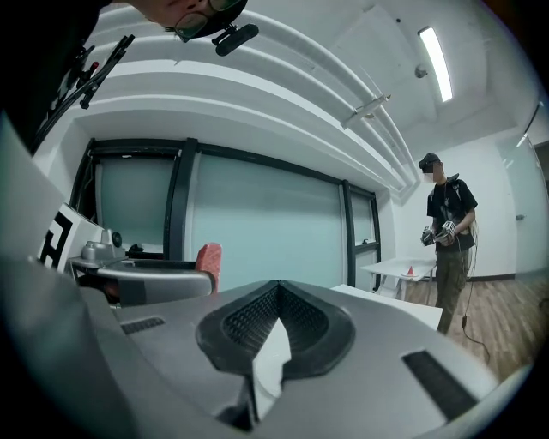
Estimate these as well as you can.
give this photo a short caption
fisheye view from a gripper in a bright room
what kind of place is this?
an indoor room with white walls
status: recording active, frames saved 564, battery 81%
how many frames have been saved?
564 frames have been saved.
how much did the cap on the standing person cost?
i can't tell what the cap cost from a photo.
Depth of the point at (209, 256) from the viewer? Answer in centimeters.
12.0
